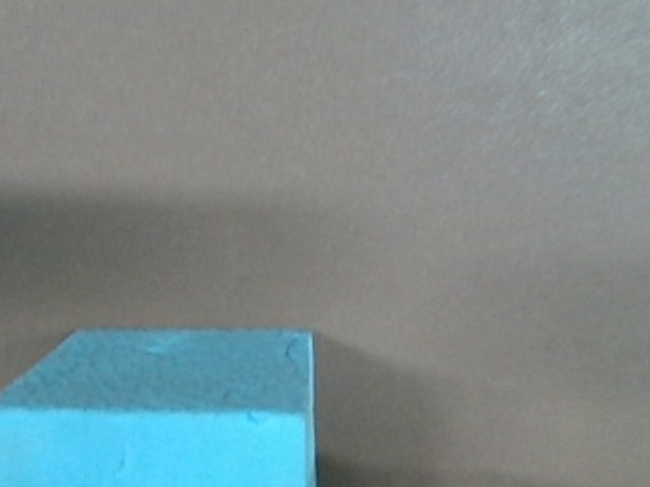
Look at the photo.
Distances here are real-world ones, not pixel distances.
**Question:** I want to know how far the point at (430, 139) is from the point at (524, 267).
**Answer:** ~3.7 cm

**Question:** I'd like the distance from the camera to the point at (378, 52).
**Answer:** Somewhere near 17.4 cm.

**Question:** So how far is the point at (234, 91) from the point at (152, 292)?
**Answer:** About 5.3 cm, straight-line.

